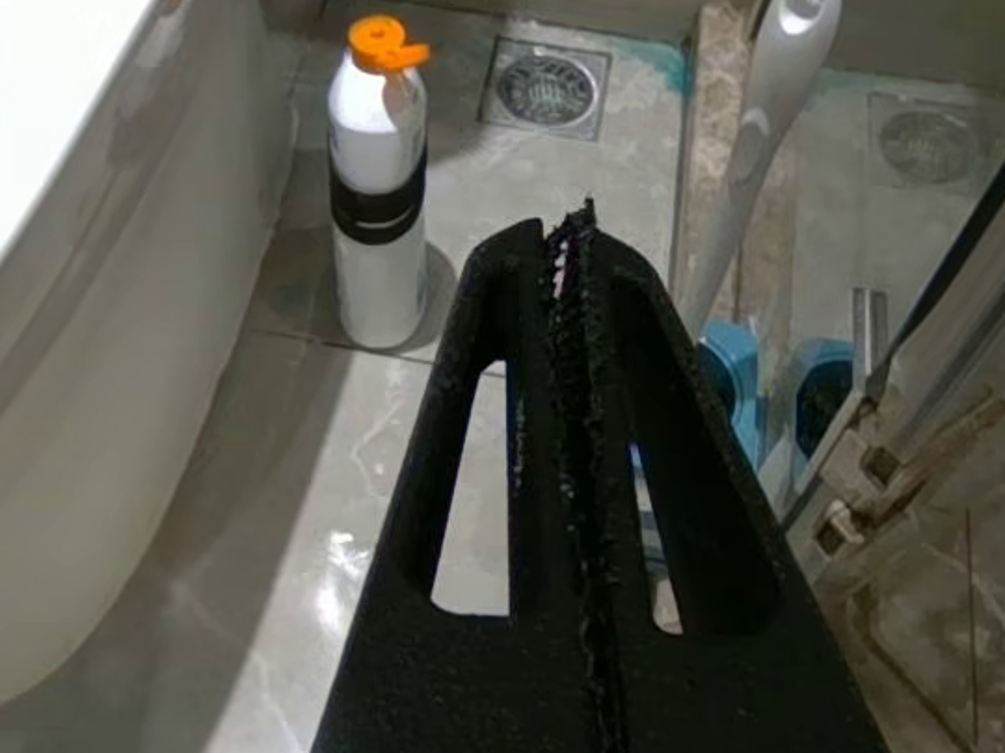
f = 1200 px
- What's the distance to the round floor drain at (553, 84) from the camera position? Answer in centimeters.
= 94.4
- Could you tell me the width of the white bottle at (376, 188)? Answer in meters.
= 0.055
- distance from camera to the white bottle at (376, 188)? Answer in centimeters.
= 67.8
